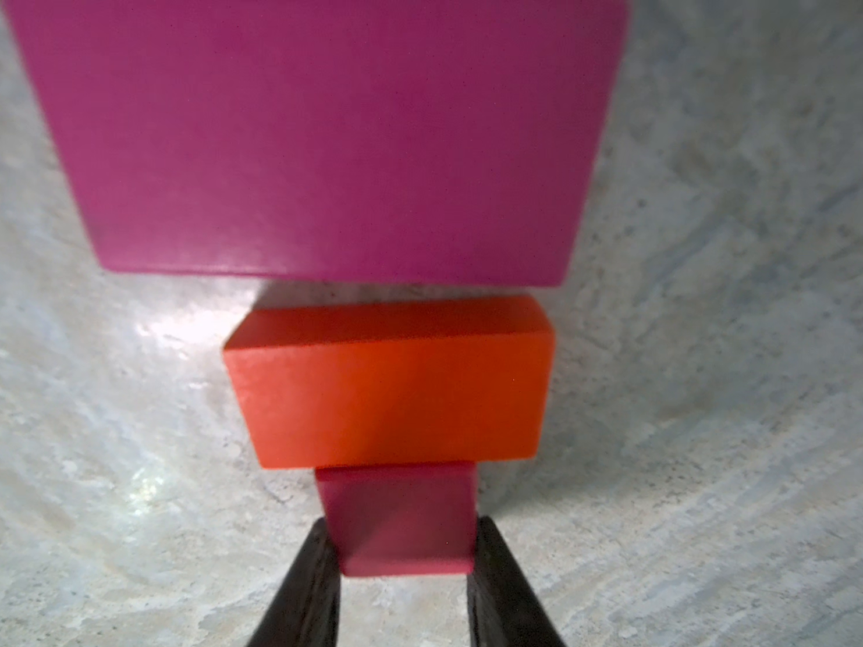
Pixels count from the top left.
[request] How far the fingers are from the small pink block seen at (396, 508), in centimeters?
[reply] 2.6 cm.
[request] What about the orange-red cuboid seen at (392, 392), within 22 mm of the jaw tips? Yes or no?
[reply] No.
